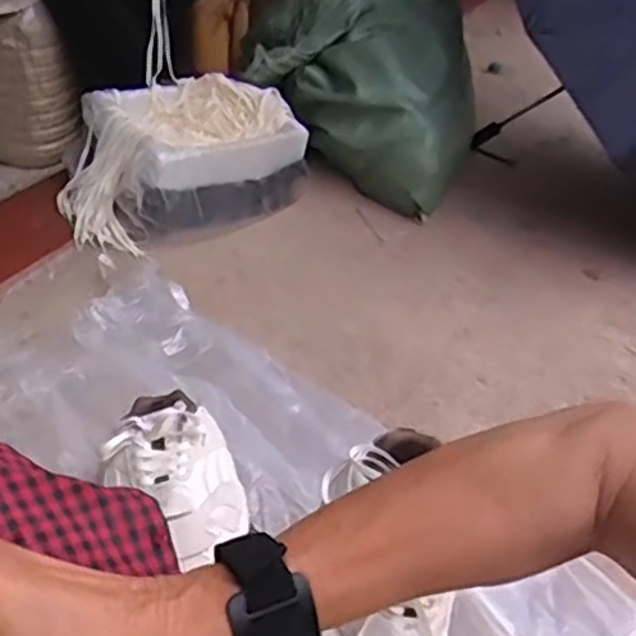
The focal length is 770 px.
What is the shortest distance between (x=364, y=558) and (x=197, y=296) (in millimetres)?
988

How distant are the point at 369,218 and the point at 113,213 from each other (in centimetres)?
49.5

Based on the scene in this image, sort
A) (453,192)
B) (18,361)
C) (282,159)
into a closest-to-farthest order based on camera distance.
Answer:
1. (18,361)
2. (282,159)
3. (453,192)

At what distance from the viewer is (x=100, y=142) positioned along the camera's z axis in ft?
4.184

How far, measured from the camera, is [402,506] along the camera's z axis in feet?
1.146

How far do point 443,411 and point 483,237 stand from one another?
20.81 inches

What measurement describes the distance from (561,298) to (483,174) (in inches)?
16.61

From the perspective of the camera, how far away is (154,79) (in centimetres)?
143.3

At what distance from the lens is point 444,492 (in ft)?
1.150

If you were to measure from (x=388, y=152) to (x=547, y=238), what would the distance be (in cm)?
39.1

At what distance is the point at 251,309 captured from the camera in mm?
1315

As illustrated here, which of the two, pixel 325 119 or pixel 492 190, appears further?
pixel 492 190

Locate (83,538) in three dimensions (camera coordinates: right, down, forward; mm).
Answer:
(-117, 110, 385)

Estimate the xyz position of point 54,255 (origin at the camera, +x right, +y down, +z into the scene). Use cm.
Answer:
(-43.0, -10.2, 122.9)

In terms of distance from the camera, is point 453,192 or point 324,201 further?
point 453,192

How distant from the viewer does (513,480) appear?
347 millimetres

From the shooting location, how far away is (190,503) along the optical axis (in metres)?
0.750

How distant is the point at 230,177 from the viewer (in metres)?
1.329

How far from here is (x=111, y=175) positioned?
4.129 ft

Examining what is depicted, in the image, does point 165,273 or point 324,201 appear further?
point 324,201

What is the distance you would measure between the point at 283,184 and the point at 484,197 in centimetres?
50.0

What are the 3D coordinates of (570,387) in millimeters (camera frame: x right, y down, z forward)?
(390, 106, 1247)

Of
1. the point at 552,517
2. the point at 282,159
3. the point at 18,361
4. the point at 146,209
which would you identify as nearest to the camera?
the point at 552,517
